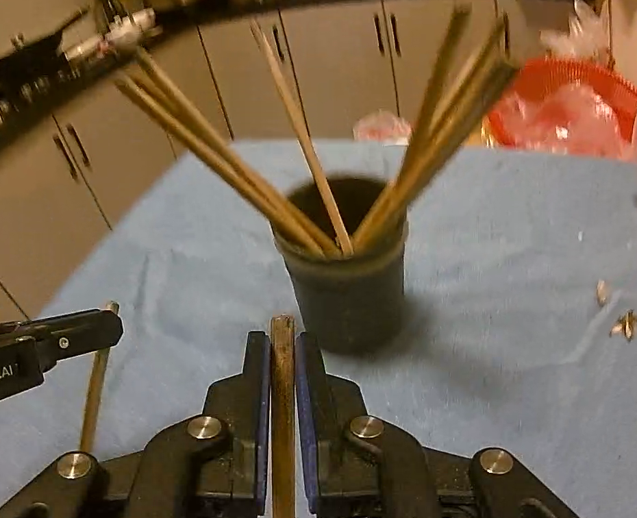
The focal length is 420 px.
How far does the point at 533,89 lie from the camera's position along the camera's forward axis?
27.68 inches

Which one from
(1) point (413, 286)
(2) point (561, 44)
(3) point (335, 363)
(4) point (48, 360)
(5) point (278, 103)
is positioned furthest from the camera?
(5) point (278, 103)

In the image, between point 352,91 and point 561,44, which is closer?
point 561,44

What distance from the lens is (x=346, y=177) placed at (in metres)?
0.275

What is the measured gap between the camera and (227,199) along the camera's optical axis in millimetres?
459

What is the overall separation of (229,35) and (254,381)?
5.149 ft

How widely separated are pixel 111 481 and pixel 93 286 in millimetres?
372

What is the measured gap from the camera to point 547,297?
29.2cm

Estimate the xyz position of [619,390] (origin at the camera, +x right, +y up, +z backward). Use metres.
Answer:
(0.206, -0.091, -0.221)

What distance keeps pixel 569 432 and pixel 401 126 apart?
29.25 inches

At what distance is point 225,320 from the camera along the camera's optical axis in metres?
0.331

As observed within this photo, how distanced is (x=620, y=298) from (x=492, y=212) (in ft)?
0.486

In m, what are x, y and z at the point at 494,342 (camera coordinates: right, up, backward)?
(0.125, -0.060, -0.274)

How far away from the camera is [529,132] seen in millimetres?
566

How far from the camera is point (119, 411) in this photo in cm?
27.7

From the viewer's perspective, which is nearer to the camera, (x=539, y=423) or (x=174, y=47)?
(x=539, y=423)

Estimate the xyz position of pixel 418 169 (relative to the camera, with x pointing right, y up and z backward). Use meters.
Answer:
(0.045, 0.039, -0.182)

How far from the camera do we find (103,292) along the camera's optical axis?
0.376 meters

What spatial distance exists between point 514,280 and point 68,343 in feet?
1.005

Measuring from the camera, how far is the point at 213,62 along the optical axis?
4.851 feet

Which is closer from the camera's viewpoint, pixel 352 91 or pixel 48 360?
pixel 48 360

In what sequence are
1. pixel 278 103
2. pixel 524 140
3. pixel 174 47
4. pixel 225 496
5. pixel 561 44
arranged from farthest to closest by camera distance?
pixel 278 103, pixel 174 47, pixel 561 44, pixel 524 140, pixel 225 496

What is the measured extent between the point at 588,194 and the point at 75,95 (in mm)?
1177
